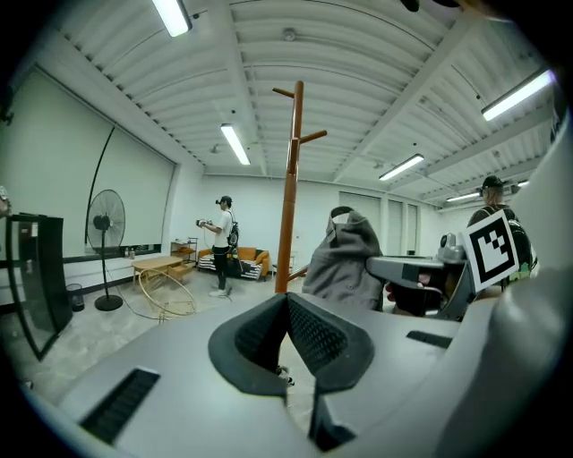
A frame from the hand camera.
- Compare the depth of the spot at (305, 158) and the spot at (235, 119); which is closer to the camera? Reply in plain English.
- Between the spot at (305, 158) and the spot at (235, 119), the one closer to the camera is the spot at (235, 119).
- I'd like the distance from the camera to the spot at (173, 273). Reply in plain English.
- The depth of the spot at (173, 273) is 2.37 metres.
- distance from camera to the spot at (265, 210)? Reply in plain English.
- The spot at (265, 210) is at a depth of 4.51 metres.
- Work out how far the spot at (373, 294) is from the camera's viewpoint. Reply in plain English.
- In this image, the depth of the spot at (373, 294) is roughly 0.16 metres.
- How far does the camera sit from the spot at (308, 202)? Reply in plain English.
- The scene depth at the spot at (308, 202) is 4.49 metres.
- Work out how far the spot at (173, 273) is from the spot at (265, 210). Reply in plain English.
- Measured in 3D, the distance from the spot at (173, 273) to the spot at (265, 210) is 3.19 metres.
